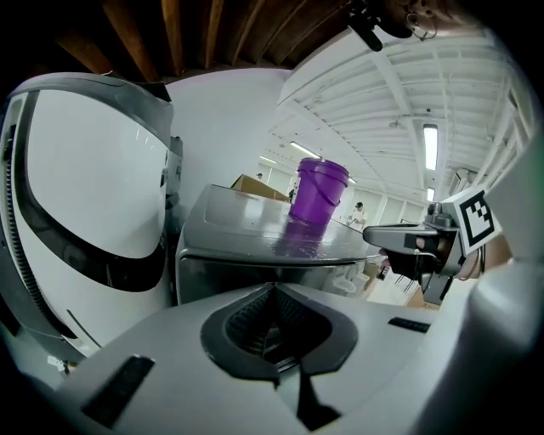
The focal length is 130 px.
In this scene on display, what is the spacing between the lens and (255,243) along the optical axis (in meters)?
0.12

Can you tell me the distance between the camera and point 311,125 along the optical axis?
240.2 centimetres

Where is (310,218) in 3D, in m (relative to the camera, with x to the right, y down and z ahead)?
(0.112, 0.002, 0.357)

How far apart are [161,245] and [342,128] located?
3313 millimetres

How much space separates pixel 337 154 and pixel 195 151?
381.0cm

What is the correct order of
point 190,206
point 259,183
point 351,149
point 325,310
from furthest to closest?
1. point 351,149
2. point 190,206
3. point 259,183
4. point 325,310

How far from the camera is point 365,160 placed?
302.2 cm

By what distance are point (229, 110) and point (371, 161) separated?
3.78 meters

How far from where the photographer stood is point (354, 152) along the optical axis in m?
2.87

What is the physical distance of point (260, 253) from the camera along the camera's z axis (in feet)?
0.35

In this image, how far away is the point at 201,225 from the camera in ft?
0.40

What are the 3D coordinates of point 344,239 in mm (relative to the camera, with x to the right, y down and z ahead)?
(158, 45, 254)

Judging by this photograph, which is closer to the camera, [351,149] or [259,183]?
[259,183]

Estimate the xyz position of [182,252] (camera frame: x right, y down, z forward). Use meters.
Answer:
(-0.061, 0.024, 0.076)

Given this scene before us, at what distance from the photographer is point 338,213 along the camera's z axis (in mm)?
5967

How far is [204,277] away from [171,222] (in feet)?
4.15

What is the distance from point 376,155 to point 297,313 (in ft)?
12.95

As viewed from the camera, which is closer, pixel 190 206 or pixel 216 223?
pixel 216 223

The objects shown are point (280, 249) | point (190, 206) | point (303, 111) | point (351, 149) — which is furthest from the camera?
point (351, 149)

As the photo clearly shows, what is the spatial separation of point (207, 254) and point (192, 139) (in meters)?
1.45

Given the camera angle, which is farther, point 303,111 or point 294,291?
point 303,111

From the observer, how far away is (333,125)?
7.261ft

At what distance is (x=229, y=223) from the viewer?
0.15m
